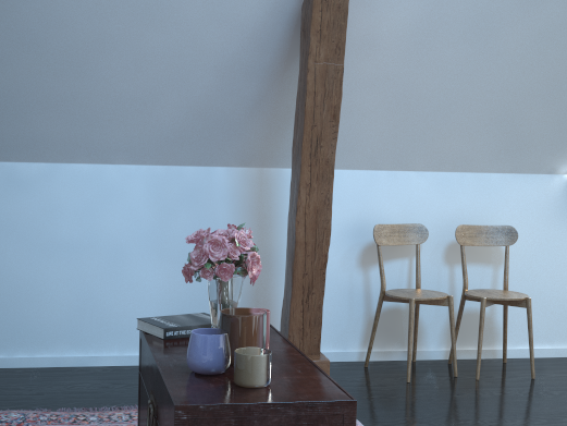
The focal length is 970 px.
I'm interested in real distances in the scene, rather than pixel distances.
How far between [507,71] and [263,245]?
140 cm

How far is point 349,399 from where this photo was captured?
226cm

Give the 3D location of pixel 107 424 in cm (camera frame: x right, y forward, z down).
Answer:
(-66, 362, 79)

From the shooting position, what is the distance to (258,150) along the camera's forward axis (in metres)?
4.56

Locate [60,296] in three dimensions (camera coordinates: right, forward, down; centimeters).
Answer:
(-104, 447, 39)

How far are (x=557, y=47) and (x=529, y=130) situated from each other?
49 centimetres

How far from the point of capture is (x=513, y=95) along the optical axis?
4.56 metres

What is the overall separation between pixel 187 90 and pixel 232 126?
303mm

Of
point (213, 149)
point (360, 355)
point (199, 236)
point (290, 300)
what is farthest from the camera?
point (360, 355)

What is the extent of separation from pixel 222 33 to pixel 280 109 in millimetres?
512

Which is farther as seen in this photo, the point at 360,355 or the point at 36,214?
the point at 360,355

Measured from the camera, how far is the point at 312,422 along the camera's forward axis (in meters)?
2.23

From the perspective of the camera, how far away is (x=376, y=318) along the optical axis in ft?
15.3

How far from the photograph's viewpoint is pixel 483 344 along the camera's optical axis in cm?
499

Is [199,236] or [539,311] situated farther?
[539,311]

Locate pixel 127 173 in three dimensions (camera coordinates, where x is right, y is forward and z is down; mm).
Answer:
(-730, 4500, -184)

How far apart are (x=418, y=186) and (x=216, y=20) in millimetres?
1437

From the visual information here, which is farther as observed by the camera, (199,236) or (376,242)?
(376,242)

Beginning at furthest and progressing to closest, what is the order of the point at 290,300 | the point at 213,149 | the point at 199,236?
1. the point at 213,149
2. the point at 290,300
3. the point at 199,236

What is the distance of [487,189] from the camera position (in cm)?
492

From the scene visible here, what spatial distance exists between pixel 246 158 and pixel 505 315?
151 centimetres

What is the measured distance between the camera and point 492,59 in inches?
173

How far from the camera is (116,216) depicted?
4.50m
